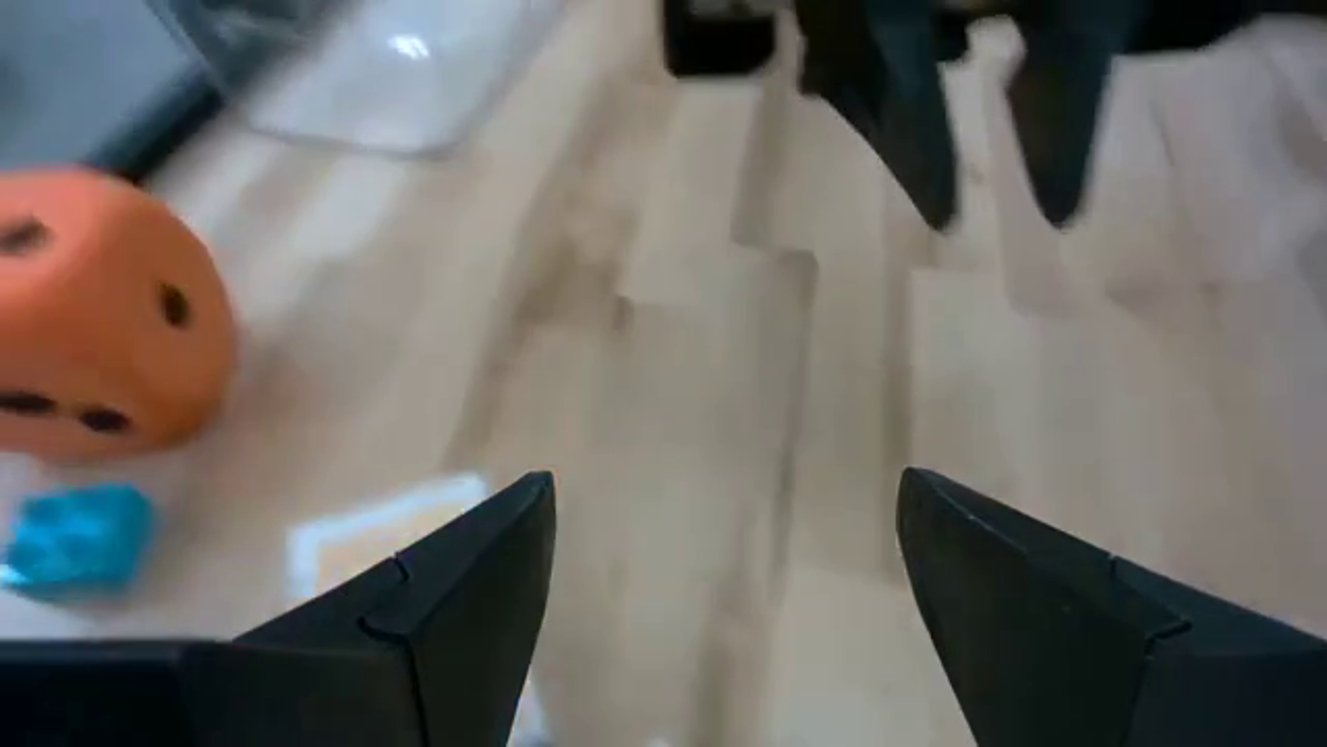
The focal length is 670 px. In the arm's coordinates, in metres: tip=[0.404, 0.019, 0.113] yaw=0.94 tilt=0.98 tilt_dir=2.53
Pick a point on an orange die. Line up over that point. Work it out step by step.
Orange die: at (117, 324)
Spot straight below the gripper: (712, 679)
Error right in the picture ≈ -0.202 m
Error up in the picture ≈ 0.100 m
Picture right, in the arm's axes = (cos(yaw), sin(yaw)) = (cos(0.94), sin(0.94)) = (0.590, 0.808)
Picture up, in the arm's axes = (-sin(yaw), cos(yaw)) = (-0.808, 0.590)
Move = error right · picture right + error up · picture up = -0.202 · (0.590, 0.808) + 0.100 · (-0.808, 0.590) = (-0.200, -0.104) m
New position = tip + move = (0.404, 0.019) + (-0.200, -0.104) = (0.204, -0.085) m
Distance to move = √((-0.200)² + (-0.104)²) = 0.225 m
Lined up already (within 0.02 m)? 0.225 ≥ 0.02, so no
